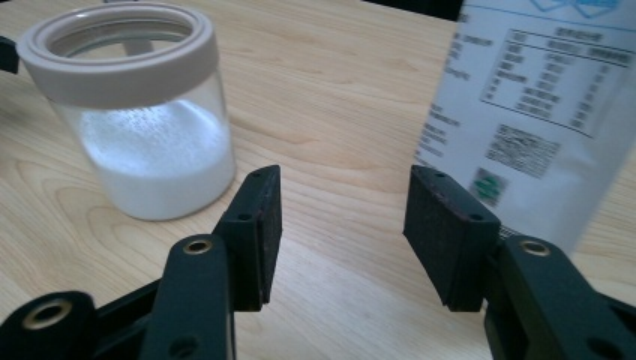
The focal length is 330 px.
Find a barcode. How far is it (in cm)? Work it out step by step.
Pixel: (522, 150)
Endpoints: (515, 169), (529, 134)
Apparent size = √((529 - 515)² + (169 - 134)²) = 38 px
Real size ≈ 1.4 cm
Distance = focal length × real size / apparent size = 330 × 1.4 / 38 = 12.2 cm
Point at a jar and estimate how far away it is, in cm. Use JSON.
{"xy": [138, 80], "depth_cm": 12.6}
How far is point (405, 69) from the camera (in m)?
0.333
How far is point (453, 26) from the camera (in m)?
0.429
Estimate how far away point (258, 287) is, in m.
0.077
